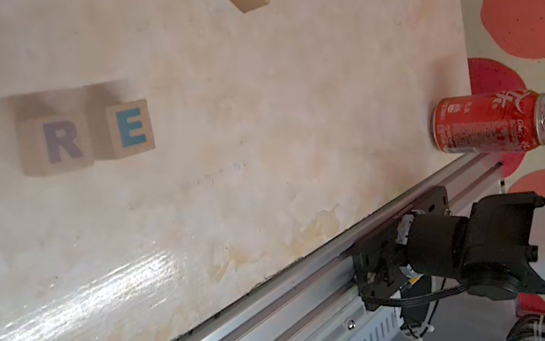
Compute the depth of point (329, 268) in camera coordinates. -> 45.8 cm.
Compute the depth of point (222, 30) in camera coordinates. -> 36.3 cm.
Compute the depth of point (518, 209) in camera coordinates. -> 46.2 cm.
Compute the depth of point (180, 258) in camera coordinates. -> 33.2 cm.
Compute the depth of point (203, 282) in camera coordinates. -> 34.7 cm.
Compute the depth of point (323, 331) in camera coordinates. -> 44.5 cm.
